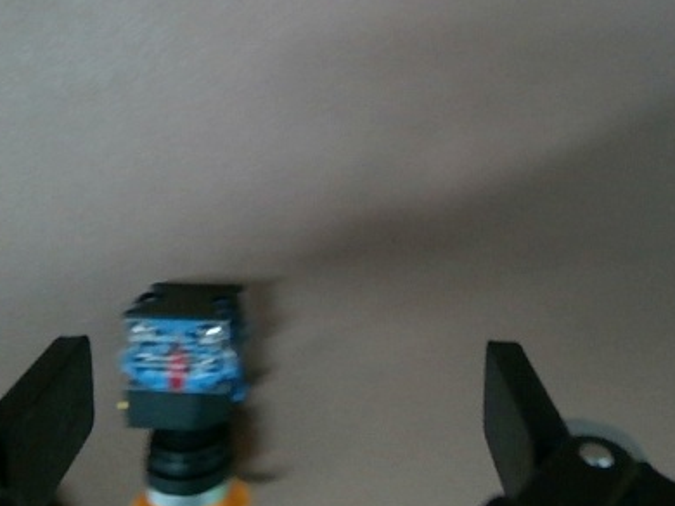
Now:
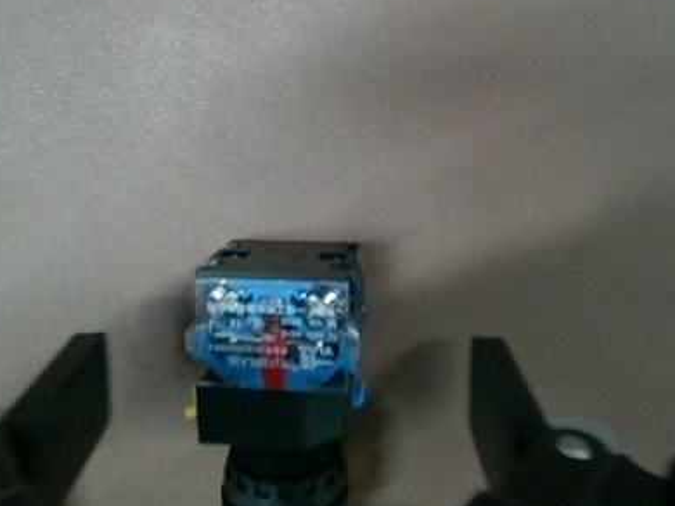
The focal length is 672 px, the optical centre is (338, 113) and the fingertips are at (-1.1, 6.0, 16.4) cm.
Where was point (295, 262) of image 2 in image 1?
[194, 305]
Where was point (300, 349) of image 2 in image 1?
[194, 365]
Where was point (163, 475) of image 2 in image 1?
[105, 448]
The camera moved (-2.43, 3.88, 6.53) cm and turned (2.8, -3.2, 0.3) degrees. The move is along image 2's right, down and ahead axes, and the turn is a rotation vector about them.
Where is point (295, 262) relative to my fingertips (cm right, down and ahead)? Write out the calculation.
In image 1: (194, 305)
Lens distortion: small
Corrected for the turn = (194, 305) rotated by (-2.8, 3.2, -0.3) degrees = (232, 340)
Disparity in y = 340 − 262 = 78 px
Pixels from centre = 340 − 113 = 227 px
Depth = (focal length × move down − pixels from centre × move ahead) / disparity = (672 × 3.88 − 227 × 6.53) / 78 = (2607.36 − 1482.31) / 78 = 1125.05 / 78 = 14.4 cm
Right of the camera = (x − centre x) × depth / focal length = (295 − 338) × 14.4 / 672 = -0.9 cm
Down from the camera = (y − centre y) × depth / focal length = (262 − 113) × 14.4 / 672 = 3.2 cm
Offset = (right, down, depth) − fingertips = (-0.9, 3.2, 14.4) − (-1.1, 6.0, 16.4) = (0.2, -2.8, -2.0) cm
Is that point where the fingertips would close? no
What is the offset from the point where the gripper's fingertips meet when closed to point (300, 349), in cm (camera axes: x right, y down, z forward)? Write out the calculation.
In image 1: (194, 365)
Lens distortion: small
Corrected for the turn = (194, 365) rotated by (-2.8, 3.2, -0.3) degrees = (232, 401)
Disparity in x = 232 − 300 = -68 px
Pixels from centre = 232 − 338 = -106 px
Depth = (focal length × move right − pixels from centre × move ahead) / disparity = (672 × (-2.43) − (-106) × 6.53) / (-68) = (-1632.96 − (-692.18)) / (-68) = -940.78 / (-68) = 13.8 cm
Right of the camera = (x − centre x) × depth / focal length = (300 − 338) × 13.8 / 672 = -0.8 cm
Down from the camera = (y − centre y) × depth / focal length = (349 − 113) × 13.8 / 672 = 4.8 cm
Offset = (right, down, depth) − fingertips = (-0.8, 4.8, 13.8) − (-1.1, 6.0, 16.4) = (0.3, -1.2, -2.6) cm
Is that point where the fingertips would close? maybe
